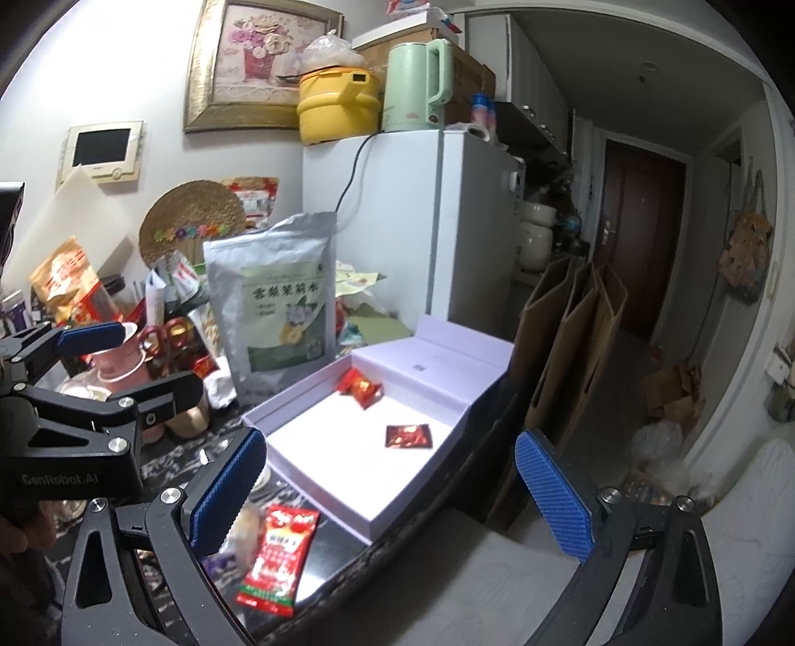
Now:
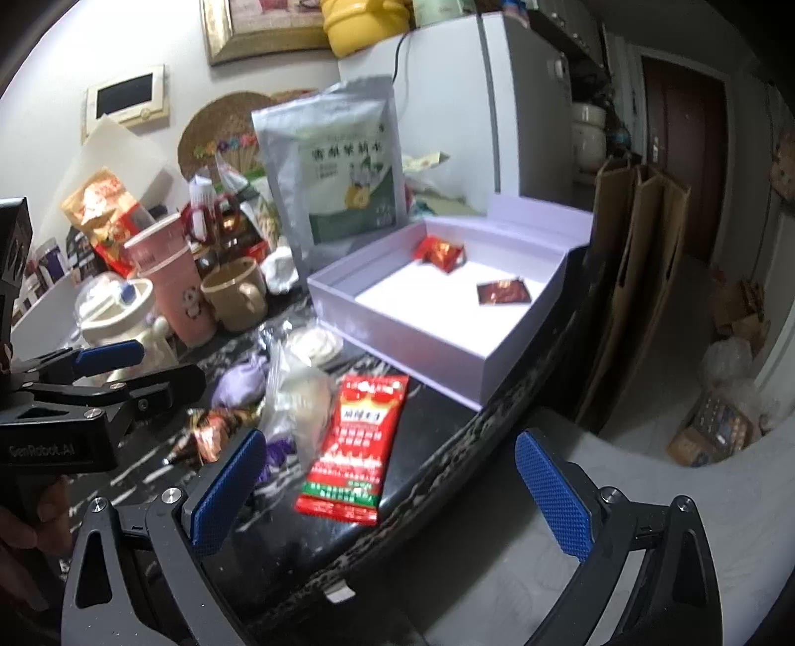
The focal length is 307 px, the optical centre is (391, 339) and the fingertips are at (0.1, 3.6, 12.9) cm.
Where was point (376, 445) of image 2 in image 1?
[292, 563]
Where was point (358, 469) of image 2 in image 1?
[280, 579]
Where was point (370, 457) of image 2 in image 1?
[288, 571]
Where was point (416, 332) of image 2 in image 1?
[320, 488]
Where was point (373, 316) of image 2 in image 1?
[292, 467]
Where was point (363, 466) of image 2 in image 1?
[283, 577]
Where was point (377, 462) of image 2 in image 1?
[293, 575]
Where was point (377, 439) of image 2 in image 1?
[293, 559]
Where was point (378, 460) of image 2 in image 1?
[294, 574]
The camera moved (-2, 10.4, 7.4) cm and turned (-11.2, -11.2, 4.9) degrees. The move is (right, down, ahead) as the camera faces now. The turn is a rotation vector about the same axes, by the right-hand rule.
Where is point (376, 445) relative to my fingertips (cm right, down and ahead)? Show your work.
Match in image 1: (292, 563)
Lens distortion: too large to triangulate
Depth by eye ≈ 21.7 cm
Right of the camera ≈ -1.1 cm
Down from the camera ≈ 7.8 cm
Offset = (right, down, depth) - fingertips = (-1.1, 7.8, 21.7) - (0.1, 3.6, 12.9) = (-1.2, 4.2, 8.8) cm
Between the fingers? no
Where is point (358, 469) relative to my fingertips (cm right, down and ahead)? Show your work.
Match in image 1: (280, 579)
Lens distortion: too large to triangulate
Depth by eye ≈ 20.2 cm
Right of the camera ≈ -2.3 cm
Down from the camera ≈ 9.2 cm
Offset = (right, down, depth) - fingertips = (-2.3, 9.2, 20.2) - (0.1, 3.6, 12.9) = (-2.4, 5.6, 7.3) cm
Between the fingers? no
